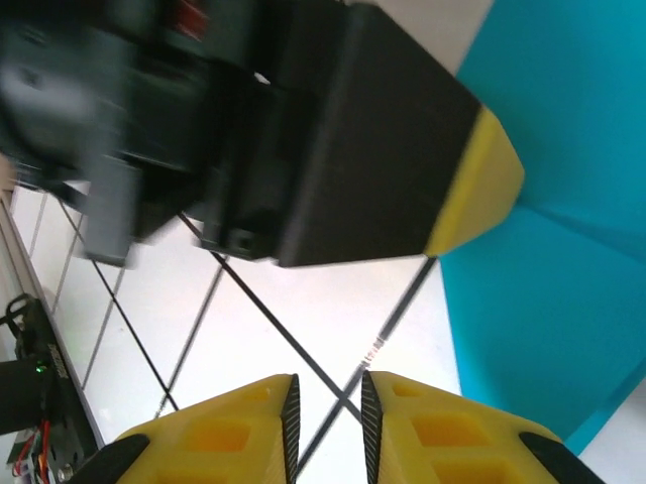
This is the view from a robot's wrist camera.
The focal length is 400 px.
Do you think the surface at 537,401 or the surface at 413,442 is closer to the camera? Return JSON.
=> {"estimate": "surface at 413,442"}
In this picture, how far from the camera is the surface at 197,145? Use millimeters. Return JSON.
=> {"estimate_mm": 75}
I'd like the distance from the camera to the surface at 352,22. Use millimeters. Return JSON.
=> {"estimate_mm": 78}
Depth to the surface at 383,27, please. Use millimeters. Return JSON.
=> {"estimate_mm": 77}
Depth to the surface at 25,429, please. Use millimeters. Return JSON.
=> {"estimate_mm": 354}
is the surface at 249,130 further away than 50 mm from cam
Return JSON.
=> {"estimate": true}
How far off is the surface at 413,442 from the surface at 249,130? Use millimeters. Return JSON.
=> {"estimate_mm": 71}
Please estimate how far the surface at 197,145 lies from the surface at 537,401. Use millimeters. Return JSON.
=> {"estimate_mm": 118}
